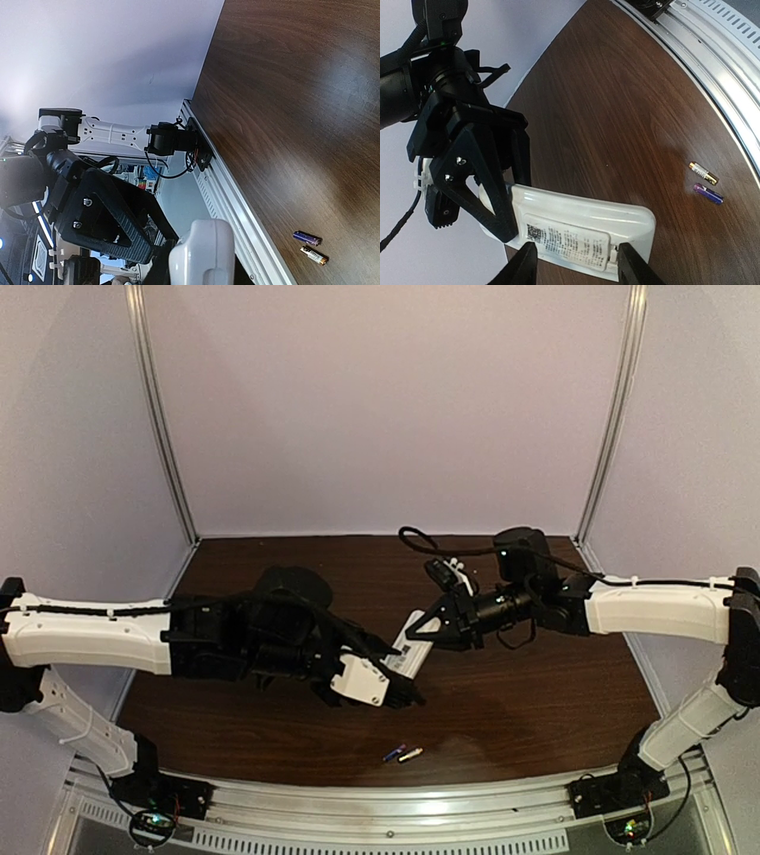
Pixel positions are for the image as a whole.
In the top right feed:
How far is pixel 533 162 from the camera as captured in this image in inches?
20.37

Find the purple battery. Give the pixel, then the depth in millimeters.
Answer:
(707, 193), 208 millimeters

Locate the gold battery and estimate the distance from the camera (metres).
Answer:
(703, 173), 0.216 metres

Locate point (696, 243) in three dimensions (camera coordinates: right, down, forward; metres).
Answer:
(0.161, 0.126, 0.211)

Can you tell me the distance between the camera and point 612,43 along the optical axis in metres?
0.365

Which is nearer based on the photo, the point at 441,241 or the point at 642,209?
the point at 642,209

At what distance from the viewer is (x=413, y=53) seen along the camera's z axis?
132mm

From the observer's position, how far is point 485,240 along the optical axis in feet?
1.941

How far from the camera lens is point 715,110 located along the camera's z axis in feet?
0.712

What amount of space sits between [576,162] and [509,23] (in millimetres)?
455

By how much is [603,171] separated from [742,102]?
9.75 inches

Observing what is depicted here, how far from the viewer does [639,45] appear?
318 mm

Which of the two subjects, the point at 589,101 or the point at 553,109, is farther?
the point at 553,109

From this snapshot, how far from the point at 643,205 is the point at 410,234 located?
2.198 ft

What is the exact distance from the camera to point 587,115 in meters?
0.393

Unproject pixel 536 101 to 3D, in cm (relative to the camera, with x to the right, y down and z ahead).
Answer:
(-10.8, -13.2, 54.7)

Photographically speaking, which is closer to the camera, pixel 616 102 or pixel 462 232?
pixel 616 102

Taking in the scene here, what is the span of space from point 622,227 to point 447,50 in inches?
8.52

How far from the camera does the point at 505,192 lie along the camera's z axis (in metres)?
0.121
